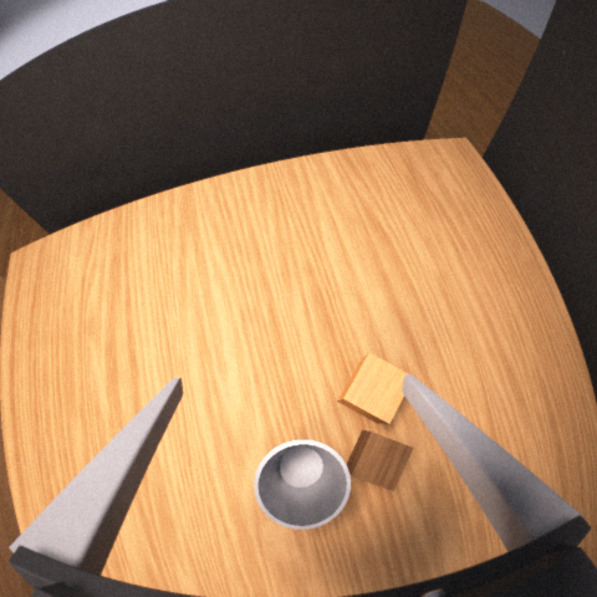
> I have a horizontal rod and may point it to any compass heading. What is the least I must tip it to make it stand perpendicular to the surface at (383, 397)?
90 degrees
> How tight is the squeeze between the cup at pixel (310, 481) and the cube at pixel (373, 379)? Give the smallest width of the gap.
5 cm
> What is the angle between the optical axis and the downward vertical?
21 degrees
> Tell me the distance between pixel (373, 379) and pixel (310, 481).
12 cm
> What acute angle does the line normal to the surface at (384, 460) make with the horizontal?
90 degrees
